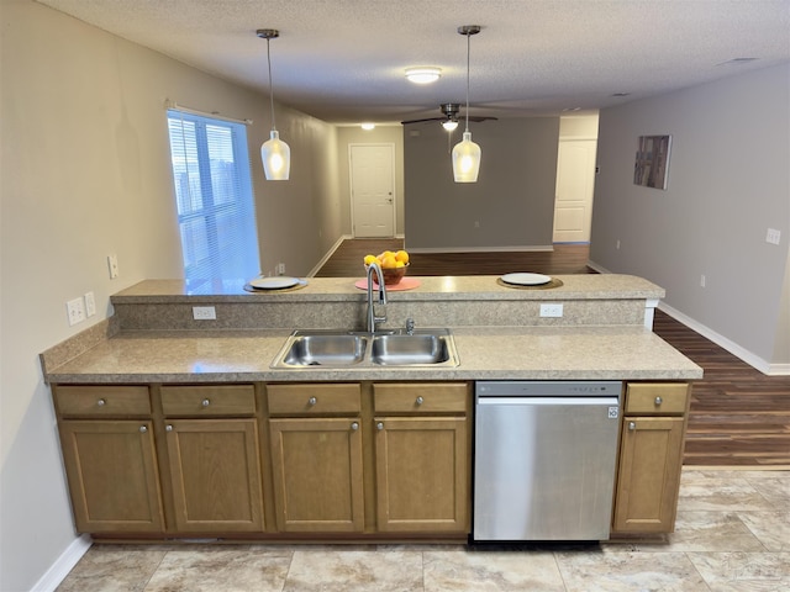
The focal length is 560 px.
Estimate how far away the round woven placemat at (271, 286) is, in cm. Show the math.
Edge pixels: (243, 286), (307, 284)
Physical size ≈ 31.1 cm
Size in the image = √((307 - 243)² + (286 - 284)²) = 64 px
Depth = focal length · physical size / size in the image = 560 · 31.1 / 64 = 272.1 cm
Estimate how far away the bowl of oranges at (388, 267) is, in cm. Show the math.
Edge pixels: (363, 263), (409, 263)
Physical size ≈ 22.7 cm
Size in the image = 409 - 363 = 46 px
Depth = focal length · physical size / size in the image = 560 · 22.7 / 46 = 276.3 cm
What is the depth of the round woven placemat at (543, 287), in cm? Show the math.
Edge pixels: (496, 283), (563, 283)
Physical size ≈ 33.0 cm
Size in the image = 563 - 496 = 67 px
Depth = focal length · physical size / size in the image = 560 · 33.0 / 67 = 275.8 cm
